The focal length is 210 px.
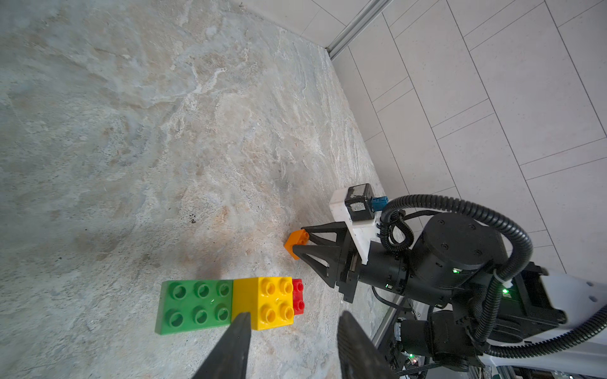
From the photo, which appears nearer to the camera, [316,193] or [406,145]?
[316,193]

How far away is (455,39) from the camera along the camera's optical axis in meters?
0.542

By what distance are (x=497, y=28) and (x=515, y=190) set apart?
0.364m

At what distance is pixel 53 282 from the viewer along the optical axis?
0.168m

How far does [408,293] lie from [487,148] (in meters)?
0.509

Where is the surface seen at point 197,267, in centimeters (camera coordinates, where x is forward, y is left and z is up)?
(24.2, 11.0, -7.3)

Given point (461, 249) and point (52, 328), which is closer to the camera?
point (52, 328)

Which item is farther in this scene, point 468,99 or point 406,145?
point 406,145

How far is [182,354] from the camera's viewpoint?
0.209 metres

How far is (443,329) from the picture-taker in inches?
15.27

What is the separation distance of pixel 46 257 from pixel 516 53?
2.795ft

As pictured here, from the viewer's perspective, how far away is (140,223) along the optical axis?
218mm

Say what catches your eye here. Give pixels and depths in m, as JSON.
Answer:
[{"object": "yellow brick", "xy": [272, 302], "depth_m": 0.146}, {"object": "long green brick", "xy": [194, 302], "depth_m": 0.147}]

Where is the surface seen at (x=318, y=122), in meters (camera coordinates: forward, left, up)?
(0.518, -0.058, 0.175)

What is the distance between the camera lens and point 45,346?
156 millimetres

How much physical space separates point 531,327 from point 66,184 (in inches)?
18.56

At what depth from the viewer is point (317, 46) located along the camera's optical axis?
65.5cm

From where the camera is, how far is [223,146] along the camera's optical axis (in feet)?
1.026
